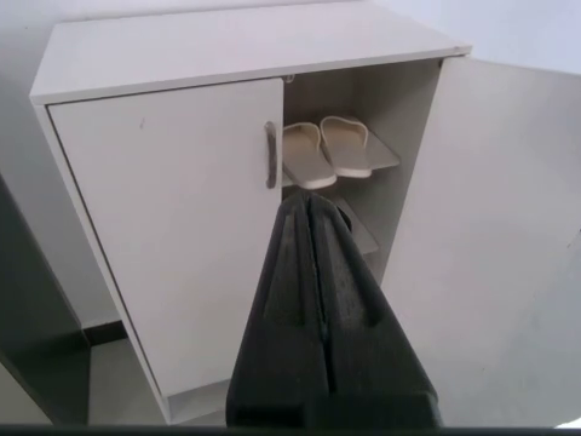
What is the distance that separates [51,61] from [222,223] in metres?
0.279

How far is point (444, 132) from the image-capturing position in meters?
0.588

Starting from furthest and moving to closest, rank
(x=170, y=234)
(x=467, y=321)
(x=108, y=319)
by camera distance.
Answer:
(x=108, y=319) > (x=467, y=321) > (x=170, y=234)

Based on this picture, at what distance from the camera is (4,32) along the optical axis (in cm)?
56.7

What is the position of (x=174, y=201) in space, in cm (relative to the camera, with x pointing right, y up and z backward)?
(-14.9, 2.1, -50.4)

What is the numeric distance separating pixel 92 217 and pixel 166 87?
18.6 centimetres

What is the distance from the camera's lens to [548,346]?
110.7cm

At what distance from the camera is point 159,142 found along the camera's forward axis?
447mm

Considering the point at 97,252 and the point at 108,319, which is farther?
the point at 108,319

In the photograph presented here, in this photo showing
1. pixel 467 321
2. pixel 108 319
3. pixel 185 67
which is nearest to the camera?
pixel 185 67

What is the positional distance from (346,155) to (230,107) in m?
0.283

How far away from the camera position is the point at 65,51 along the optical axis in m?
0.474

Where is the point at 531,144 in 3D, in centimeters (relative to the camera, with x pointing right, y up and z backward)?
(32.0, 9.7, -54.7)

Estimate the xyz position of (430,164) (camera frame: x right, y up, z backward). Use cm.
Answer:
(21.2, 8.3, -62.5)

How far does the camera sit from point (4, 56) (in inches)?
23.04

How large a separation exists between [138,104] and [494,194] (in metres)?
0.510

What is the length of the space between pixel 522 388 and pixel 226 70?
41.75 inches

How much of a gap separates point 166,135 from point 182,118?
0.027m

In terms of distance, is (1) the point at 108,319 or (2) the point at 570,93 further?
(1) the point at 108,319

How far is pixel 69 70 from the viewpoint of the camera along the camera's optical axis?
1.385ft

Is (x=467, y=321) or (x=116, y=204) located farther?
(x=467, y=321)

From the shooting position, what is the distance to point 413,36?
0.541 metres

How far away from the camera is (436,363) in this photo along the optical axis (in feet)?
2.944
